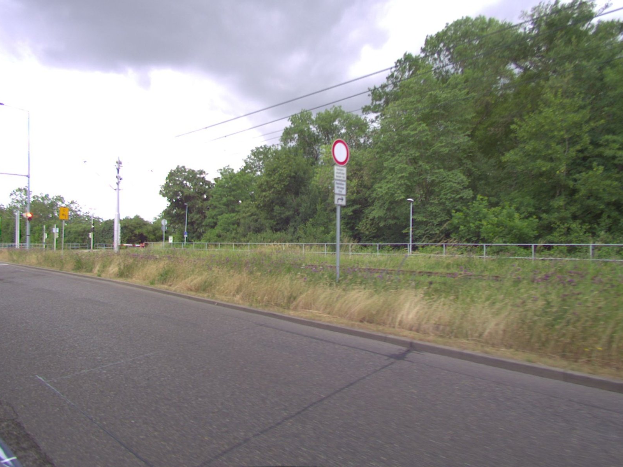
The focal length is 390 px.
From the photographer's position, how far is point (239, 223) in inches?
1805

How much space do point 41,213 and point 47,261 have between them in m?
63.8

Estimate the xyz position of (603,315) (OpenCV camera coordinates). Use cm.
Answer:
(338, 92, 477)

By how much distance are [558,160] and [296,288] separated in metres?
19.8

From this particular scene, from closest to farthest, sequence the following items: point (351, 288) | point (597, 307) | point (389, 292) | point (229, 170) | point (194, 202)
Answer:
point (597, 307) < point (389, 292) < point (351, 288) < point (194, 202) < point (229, 170)

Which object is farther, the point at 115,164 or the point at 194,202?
the point at 194,202

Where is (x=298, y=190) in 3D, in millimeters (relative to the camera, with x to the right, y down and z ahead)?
(-1418, -4395, 40848)

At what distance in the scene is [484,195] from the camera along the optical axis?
90.0ft

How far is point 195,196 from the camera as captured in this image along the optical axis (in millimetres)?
49786

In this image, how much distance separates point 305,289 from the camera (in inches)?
302

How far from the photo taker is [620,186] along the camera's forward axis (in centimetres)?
2027

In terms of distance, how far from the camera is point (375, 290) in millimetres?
8187

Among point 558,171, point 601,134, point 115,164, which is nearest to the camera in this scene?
point 558,171

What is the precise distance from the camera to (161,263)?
12.9m

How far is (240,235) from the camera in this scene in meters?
40.8

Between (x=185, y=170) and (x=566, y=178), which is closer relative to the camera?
(x=566, y=178)

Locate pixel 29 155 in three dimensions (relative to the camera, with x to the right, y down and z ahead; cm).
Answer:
(-2005, -538, 2633)

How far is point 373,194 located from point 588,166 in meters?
13.7

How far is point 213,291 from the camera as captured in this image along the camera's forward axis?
30.5 feet

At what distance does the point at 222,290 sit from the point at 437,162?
21.0m

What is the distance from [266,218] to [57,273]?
26.6 metres

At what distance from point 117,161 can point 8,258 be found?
1029 centimetres

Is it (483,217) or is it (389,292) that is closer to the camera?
(389,292)
